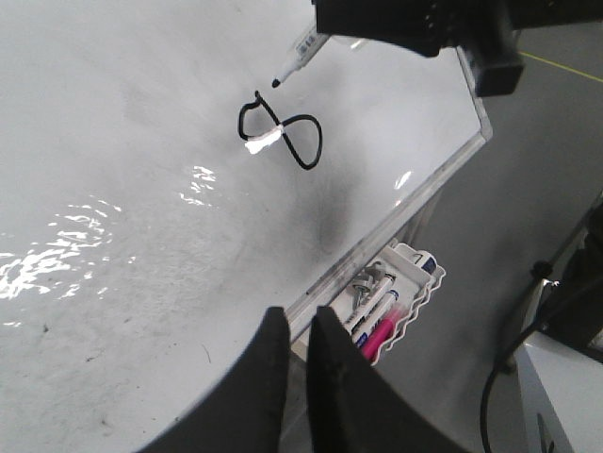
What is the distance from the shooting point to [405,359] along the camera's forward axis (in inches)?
52.23

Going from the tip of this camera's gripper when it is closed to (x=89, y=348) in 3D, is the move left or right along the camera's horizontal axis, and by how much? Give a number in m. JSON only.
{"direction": "left", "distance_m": 0.106}

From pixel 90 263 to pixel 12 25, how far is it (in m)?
0.121

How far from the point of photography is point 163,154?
0.276 m

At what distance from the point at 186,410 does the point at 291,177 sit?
0.561ft

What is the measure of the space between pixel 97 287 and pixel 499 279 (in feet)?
5.604

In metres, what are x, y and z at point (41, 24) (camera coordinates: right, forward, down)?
(-0.131, 0.236, -0.092)

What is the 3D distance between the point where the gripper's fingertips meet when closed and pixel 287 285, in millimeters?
218

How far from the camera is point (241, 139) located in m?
0.321

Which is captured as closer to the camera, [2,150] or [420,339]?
[2,150]

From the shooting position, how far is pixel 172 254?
0.893 ft

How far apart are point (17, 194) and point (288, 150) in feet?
0.606

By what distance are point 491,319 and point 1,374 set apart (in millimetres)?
1635

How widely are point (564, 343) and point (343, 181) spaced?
0.969 feet

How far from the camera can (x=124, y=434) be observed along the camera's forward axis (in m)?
0.240

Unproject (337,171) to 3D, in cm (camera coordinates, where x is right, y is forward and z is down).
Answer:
(3.0, 39.0, -3.1)

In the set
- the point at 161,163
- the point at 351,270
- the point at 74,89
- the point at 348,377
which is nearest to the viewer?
the point at 348,377

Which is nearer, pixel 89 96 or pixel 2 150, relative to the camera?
pixel 2 150

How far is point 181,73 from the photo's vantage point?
29.3 cm

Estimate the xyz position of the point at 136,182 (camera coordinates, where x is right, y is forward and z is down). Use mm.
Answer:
(-93, 262, -14)

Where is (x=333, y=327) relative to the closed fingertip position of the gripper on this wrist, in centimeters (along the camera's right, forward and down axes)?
(0.7, -1.7, -0.8)

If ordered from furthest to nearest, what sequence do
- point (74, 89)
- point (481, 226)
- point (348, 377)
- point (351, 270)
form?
1. point (481, 226)
2. point (351, 270)
3. point (74, 89)
4. point (348, 377)

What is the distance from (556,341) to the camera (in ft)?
1.577

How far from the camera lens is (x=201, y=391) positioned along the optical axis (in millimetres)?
273

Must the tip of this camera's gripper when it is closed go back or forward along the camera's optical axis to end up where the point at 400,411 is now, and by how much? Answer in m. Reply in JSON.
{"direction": "back", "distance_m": 0.045}

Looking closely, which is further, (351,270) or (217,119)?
(351,270)

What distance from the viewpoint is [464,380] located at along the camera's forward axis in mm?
1430
